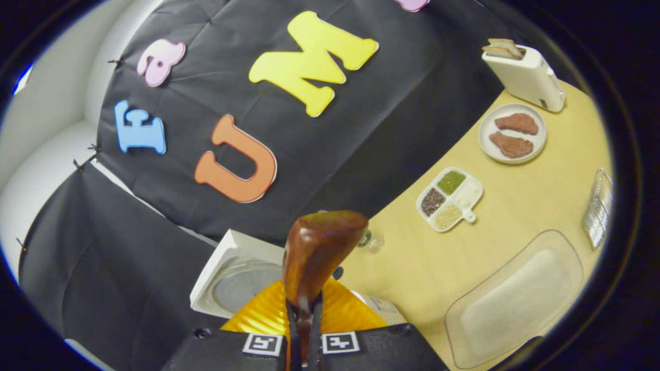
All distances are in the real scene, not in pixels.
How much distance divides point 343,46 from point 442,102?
1.217ft

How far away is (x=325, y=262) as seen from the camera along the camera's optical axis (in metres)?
0.083

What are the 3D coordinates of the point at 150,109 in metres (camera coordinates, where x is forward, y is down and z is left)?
(0.548, -0.369, 0.701)

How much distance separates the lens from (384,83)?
0.562 metres

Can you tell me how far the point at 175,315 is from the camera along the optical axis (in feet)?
2.094

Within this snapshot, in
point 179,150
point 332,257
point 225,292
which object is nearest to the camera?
point 332,257

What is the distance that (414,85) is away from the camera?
1.803ft

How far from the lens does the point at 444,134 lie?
2.015 feet

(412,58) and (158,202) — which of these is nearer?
(412,58)

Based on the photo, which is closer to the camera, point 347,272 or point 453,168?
point 453,168

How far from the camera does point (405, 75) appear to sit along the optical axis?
53.8 centimetres

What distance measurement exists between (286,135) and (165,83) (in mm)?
569

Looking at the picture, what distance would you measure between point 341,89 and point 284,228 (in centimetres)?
62.4

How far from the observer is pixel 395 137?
63.9 cm

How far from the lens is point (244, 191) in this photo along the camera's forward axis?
73.2 cm

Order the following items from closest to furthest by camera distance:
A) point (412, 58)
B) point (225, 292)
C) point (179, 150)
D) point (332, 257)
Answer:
point (332, 257) → point (225, 292) → point (412, 58) → point (179, 150)

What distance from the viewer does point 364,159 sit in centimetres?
68.3

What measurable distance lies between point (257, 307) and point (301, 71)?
685mm

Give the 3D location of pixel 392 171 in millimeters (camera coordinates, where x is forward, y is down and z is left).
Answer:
(696, -55, -214)

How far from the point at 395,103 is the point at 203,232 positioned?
3.117ft

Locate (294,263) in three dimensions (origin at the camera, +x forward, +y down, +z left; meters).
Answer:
(0.085, 0.039, 0.015)

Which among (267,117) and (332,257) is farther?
(267,117)

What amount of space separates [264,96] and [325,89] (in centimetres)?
19.9
